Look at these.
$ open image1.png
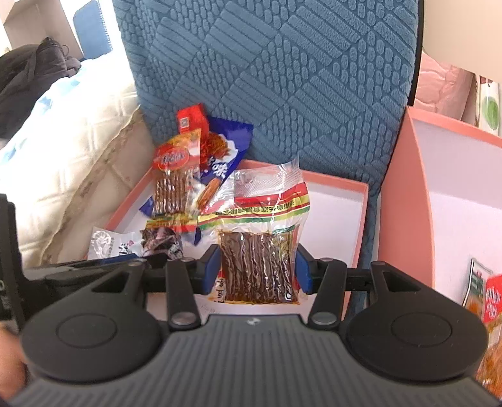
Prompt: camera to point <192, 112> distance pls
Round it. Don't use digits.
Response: Thirty-one centimetres

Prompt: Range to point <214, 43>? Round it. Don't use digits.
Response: Twenty-four centimetres

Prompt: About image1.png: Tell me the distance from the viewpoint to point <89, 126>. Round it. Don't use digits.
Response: Twenty-six centimetres

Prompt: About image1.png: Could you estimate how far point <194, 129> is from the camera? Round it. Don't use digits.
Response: Thirty-two centimetres

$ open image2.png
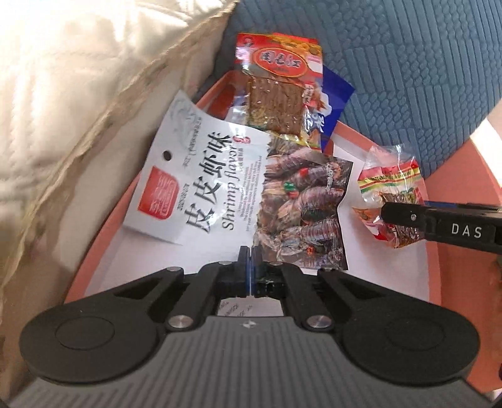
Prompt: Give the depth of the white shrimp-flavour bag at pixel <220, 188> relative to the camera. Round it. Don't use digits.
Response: Nineteen centimetres

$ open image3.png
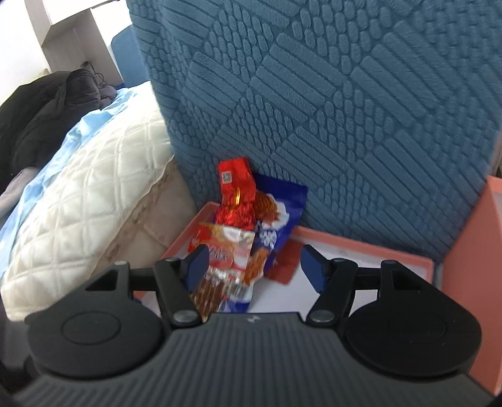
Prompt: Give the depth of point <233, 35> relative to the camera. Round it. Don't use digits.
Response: Fifteen centimetres

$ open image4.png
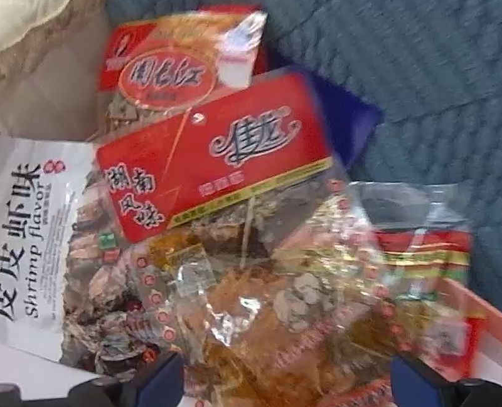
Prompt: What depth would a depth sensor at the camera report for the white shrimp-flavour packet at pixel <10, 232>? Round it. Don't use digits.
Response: Twenty-one centimetres

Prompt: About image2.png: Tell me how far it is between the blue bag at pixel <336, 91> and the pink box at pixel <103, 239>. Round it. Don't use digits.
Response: Twenty-nine centimetres

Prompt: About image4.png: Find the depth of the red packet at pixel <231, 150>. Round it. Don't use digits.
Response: Eighteen centimetres

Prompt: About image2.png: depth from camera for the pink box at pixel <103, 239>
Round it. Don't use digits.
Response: Twelve centimetres

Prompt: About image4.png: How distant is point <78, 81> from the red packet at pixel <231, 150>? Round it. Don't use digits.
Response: Twelve centimetres

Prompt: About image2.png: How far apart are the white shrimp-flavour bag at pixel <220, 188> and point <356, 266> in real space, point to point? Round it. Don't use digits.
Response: Fourteen centimetres

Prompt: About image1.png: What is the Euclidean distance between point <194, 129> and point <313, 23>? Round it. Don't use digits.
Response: Twenty-one centimetres

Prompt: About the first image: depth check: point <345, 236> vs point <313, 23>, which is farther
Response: Point <345, 236>

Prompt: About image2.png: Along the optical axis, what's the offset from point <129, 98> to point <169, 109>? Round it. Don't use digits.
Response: Seven centimetres

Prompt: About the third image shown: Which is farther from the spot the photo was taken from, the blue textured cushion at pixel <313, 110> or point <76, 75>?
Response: Point <76, 75>

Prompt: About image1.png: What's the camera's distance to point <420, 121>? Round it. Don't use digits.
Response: Nineteen centimetres

